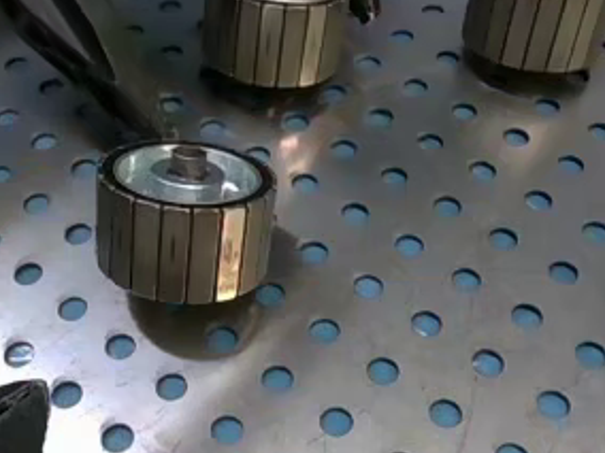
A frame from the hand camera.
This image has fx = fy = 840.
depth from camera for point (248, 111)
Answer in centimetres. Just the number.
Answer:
22.3
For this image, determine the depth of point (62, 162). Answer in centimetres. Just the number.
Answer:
20.7
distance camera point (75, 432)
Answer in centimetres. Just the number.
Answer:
15.6
